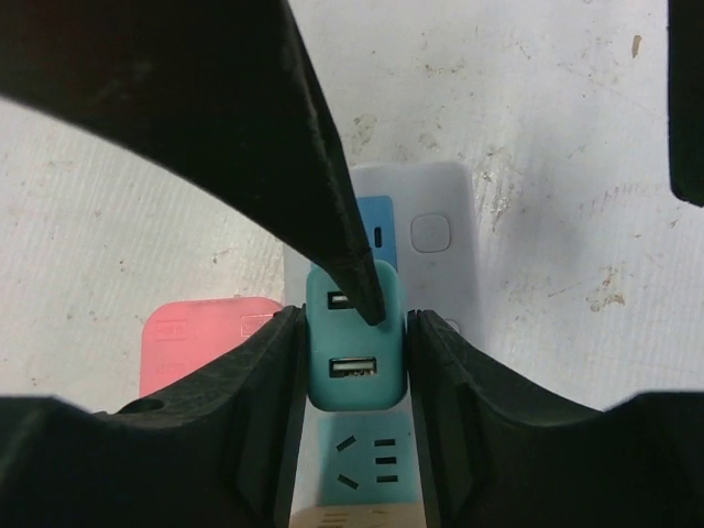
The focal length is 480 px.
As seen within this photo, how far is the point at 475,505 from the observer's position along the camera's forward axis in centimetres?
7.7

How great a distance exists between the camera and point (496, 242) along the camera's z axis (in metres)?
0.21

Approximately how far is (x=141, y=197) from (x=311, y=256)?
0.621 ft

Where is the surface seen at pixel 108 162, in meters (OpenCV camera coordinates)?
(-0.123, -0.051, 0.244)

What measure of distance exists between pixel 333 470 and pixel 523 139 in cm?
16.7

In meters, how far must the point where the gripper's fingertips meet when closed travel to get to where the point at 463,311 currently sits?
0.05

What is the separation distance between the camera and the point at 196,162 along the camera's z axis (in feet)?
0.16

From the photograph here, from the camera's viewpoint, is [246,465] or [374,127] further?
[374,127]

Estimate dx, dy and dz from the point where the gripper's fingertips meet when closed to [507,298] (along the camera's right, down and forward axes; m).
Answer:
(0.067, -0.003, 0.059)

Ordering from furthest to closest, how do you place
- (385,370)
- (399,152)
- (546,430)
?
(399,152), (385,370), (546,430)

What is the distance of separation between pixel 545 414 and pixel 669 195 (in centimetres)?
18.9

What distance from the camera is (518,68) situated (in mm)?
230

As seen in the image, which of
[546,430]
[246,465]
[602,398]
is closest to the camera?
[546,430]

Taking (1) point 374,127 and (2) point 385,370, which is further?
(1) point 374,127

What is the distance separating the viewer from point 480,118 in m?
0.23

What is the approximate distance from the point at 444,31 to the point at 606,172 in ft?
0.35

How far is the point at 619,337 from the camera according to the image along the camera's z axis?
0.20 m

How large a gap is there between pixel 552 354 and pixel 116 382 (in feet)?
0.64

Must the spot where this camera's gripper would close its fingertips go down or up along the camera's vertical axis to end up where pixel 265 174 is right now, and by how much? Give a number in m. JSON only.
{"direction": "up", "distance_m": 0.028}

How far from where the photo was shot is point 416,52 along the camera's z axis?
0.24m

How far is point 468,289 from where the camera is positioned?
181 mm

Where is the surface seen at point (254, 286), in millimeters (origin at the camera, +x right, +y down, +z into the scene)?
(-45, 10, 223)

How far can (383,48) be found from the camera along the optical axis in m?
0.24

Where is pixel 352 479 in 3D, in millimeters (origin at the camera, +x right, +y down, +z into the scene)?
(0, 78, 172)

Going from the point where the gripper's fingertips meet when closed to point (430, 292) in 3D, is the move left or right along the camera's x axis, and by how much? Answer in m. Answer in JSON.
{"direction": "right", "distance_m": 0.028}

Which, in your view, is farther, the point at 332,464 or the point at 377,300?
the point at 332,464

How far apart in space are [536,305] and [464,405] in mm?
136
